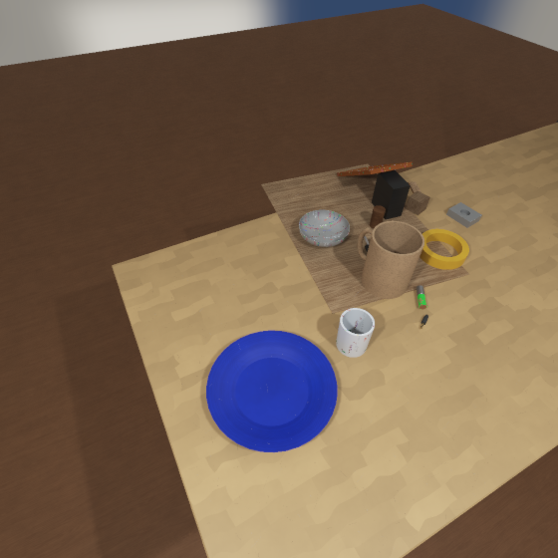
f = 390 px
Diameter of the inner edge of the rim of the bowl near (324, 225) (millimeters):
111
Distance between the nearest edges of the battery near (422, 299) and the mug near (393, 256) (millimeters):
16
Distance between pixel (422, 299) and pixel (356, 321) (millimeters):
158
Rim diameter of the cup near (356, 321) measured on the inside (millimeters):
50
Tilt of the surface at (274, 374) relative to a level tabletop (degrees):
0
